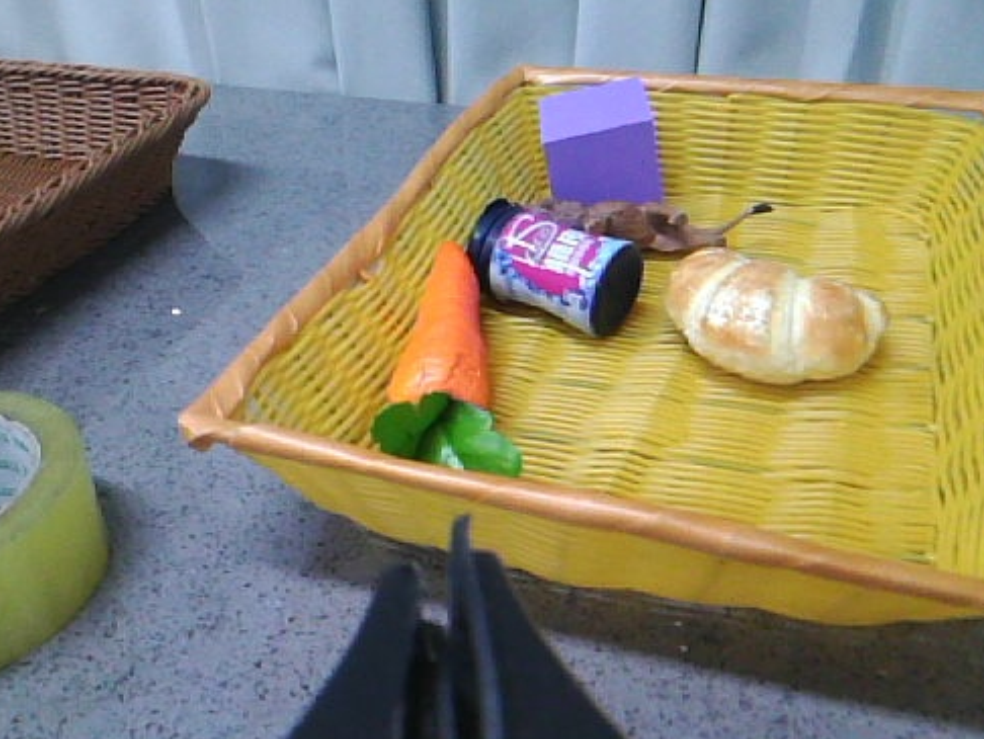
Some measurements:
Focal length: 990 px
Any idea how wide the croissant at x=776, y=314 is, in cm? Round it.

5 cm

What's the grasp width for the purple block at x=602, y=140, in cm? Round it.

6 cm

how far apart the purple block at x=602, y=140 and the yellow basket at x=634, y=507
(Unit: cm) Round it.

29 cm

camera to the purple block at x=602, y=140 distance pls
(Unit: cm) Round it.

53 cm

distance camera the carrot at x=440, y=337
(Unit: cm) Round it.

42 cm

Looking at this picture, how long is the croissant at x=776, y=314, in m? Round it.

0.09 m

